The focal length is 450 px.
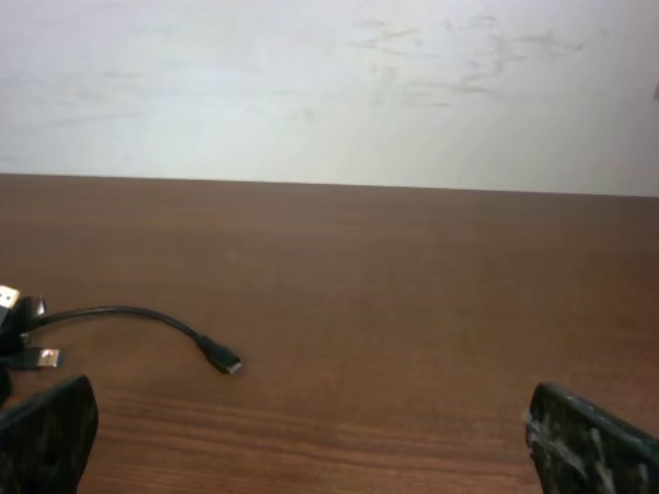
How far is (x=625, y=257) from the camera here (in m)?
0.47

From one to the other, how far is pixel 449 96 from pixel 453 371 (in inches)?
14.51

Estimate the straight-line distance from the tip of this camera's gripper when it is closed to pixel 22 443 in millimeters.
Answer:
53

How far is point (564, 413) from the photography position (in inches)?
3.36

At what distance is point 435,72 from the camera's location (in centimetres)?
55.0

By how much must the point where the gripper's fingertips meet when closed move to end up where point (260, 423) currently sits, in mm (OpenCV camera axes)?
(-42, 81, 195)

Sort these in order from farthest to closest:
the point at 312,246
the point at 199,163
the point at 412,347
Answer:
1. the point at 199,163
2. the point at 312,246
3. the point at 412,347

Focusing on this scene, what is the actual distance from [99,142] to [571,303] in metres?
0.62

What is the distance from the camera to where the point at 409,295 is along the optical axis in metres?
0.41

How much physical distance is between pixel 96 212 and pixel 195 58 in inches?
9.18

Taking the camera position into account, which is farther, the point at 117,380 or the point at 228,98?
the point at 228,98

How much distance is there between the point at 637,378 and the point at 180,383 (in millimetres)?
332

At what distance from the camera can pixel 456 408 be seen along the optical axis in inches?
11.96

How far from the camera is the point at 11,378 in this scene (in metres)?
0.32

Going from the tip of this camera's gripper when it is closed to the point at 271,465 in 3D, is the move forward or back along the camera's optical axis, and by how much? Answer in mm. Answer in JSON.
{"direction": "forward", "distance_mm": 169}

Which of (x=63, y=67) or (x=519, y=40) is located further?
(x=63, y=67)

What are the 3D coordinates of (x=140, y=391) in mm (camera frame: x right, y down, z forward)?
(-134, 102, 310)

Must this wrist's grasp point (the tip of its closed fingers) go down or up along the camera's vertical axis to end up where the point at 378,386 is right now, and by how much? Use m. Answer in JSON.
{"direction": "down", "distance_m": 0.065}

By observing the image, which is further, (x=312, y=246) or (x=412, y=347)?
(x=312, y=246)

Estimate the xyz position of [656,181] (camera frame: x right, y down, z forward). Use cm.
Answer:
(43.1, -8.6, 59.6)

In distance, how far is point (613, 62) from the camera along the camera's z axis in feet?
1.74

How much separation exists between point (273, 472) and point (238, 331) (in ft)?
0.43

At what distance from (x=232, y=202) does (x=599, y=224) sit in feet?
1.48

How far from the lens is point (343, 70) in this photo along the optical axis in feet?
1.83

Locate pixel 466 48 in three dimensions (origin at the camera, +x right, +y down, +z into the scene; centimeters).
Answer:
(16.3, -23.7, 53.4)

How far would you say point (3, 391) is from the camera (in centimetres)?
29.7

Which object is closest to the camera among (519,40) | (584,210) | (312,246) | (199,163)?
(312,246)
